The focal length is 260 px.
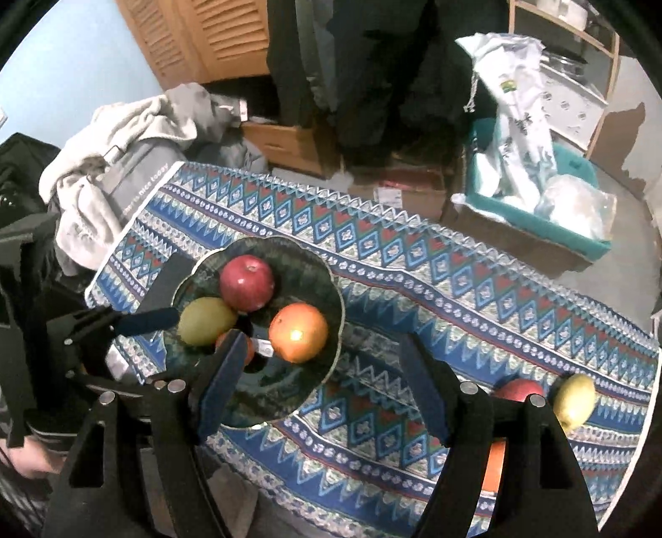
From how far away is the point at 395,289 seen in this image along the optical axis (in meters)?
0.290

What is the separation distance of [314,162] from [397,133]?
1.133 ft

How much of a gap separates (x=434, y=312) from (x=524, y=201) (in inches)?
12.85

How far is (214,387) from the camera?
0.243ft

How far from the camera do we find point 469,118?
42.0cm

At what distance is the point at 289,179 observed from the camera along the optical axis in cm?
95.0

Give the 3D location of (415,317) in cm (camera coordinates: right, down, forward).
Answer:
(9.6, 5.5, 28.1)

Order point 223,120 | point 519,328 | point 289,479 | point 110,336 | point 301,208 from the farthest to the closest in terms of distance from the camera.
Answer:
point 223,120 > point 301,208 > point 519,328 > point 289,479 > point 110,336

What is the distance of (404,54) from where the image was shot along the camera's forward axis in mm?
343

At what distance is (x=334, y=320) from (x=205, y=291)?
0.201 metres

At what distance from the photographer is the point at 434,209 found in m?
0.659

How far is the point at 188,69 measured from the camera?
62.6 cm

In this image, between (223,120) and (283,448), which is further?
(223,120)

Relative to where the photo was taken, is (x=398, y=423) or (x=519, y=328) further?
(x=519, y=328)

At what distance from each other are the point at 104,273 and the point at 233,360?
0.550 meters

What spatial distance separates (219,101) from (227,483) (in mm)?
1061

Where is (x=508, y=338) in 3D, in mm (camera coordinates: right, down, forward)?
(226, 88, 265)

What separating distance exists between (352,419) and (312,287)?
16.1 cm

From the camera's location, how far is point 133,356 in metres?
0.310

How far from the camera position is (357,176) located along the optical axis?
750mm

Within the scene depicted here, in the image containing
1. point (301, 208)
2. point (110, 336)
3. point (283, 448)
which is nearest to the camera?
point (110, 336)

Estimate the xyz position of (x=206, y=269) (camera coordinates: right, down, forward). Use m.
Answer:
(-0.177, 0.001, 0.342)

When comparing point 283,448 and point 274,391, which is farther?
point 274,391
